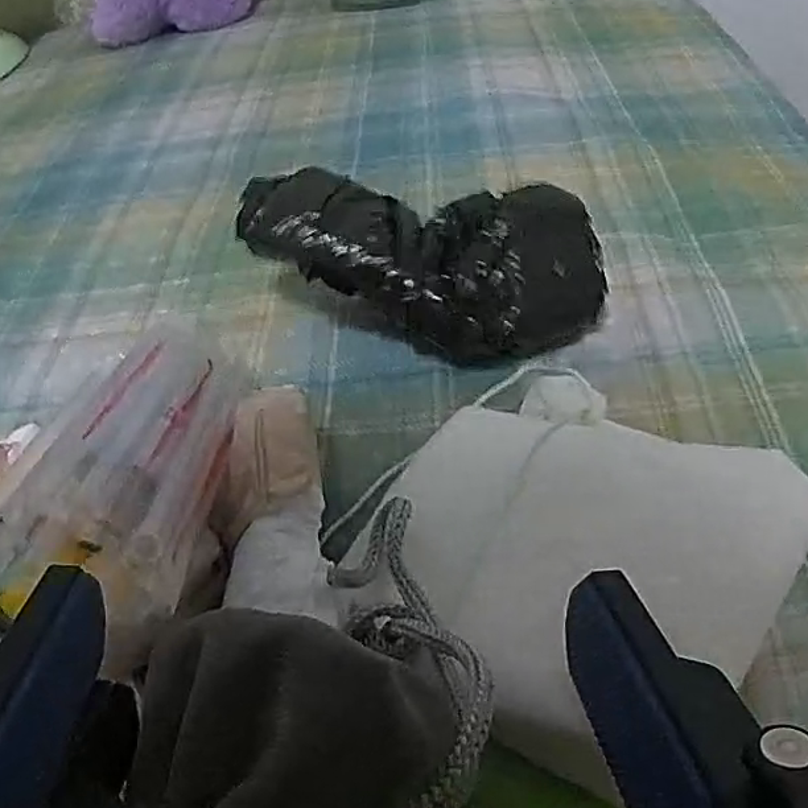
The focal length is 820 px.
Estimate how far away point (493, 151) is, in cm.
32.1
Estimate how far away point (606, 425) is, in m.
0.164
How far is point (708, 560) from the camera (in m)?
0.123
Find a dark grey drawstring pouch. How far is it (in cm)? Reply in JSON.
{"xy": [301, 734], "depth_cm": 7.4}
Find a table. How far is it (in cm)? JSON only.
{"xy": [803, 206], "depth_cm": 26.0}
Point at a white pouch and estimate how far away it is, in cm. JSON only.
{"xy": [618, 510], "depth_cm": 14.0}
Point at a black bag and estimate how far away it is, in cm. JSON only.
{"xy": [433, 259], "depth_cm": 21.4}
